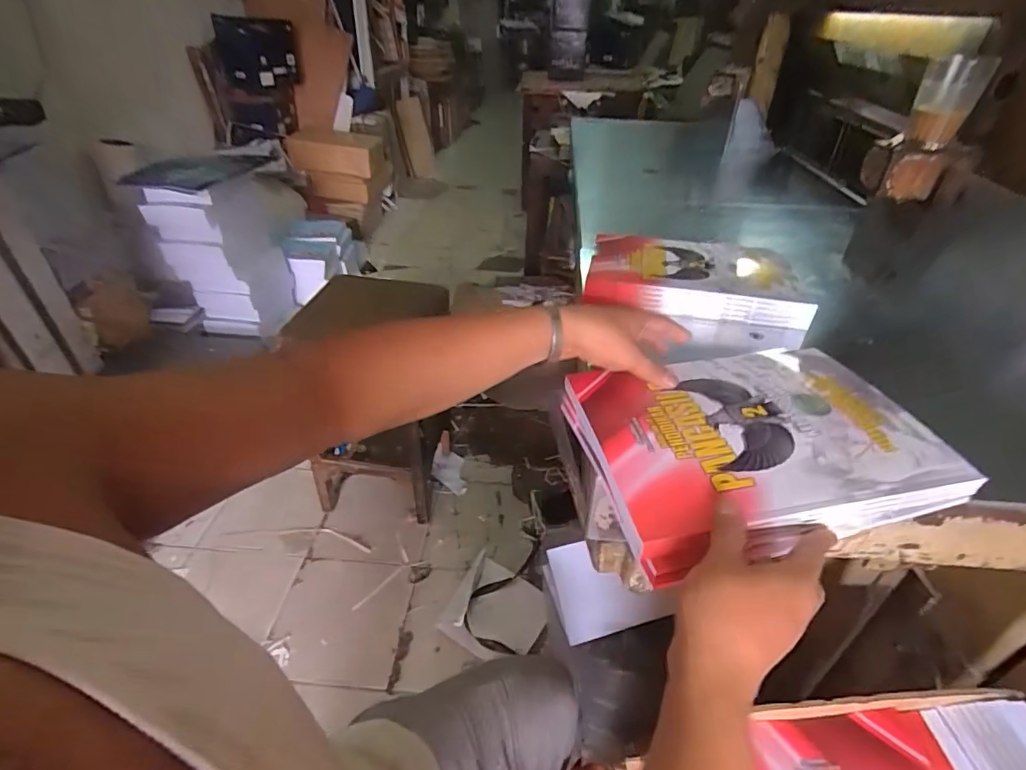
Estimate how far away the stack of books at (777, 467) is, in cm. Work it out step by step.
Edge pixels: (639, 569), (983, 474)
Physical size: about 33.1 cm
Apparent size = sqrt((983 - 639)^2 + (569 - 474)^2) = 357 px
Focal length: about 510 px
Depth = focal length * physical size / apparent size = 510 * 33.1 / 357 = 47.3 cm
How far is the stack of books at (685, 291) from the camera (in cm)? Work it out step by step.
Edge pixels: (581, 293), (816, 311)
Physical size: about 33.6 cm
Apparent size = sqrt((816 - 581)^2 + (311 - 293)^2) = 236 px
Depth = focal length * physical size / apparent size = 510 * 33.6 / 236 = 72.6 cm
